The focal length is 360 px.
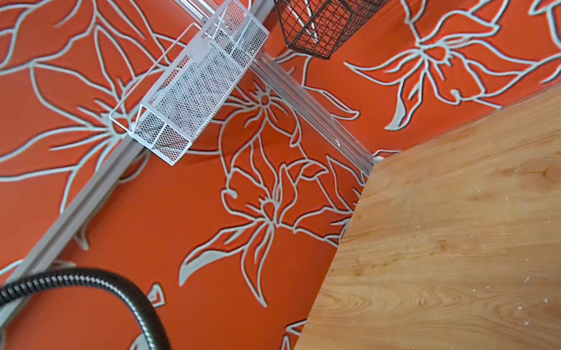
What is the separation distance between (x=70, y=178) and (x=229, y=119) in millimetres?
290

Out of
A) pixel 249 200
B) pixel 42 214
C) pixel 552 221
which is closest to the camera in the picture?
pixel 552 221

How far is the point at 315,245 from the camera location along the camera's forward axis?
795mm

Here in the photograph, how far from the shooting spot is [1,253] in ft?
1.88

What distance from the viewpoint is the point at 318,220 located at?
0.81 m

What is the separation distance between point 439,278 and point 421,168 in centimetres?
26.1

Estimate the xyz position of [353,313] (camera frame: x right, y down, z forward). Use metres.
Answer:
(0.121, 0.214, 0.573)

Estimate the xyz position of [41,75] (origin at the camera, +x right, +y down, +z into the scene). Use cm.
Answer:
(-36.7, -14.2, 65.4)

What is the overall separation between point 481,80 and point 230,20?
442 millimetres

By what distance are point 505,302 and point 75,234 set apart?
60.9cm

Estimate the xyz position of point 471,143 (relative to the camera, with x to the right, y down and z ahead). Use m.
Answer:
(0.325, -0.051, 0.580)

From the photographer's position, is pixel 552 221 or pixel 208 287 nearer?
pixel 552 221

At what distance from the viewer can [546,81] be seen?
1.714 ft

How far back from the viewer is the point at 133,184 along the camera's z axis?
670 millimetres

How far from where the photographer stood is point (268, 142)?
2.643 ft

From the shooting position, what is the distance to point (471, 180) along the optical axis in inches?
20.62

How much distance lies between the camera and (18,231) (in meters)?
0.59

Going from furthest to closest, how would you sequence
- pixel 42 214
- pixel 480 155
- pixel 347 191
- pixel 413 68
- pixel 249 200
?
pixel 347 191, pixel 249 200, pixel 413 68, pixel 42 214, pixel 480 155

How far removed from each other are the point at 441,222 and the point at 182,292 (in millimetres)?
455

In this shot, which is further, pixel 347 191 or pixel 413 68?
pixel 347 191

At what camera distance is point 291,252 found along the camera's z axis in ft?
2.52

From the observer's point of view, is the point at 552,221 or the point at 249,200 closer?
the point at 552,221
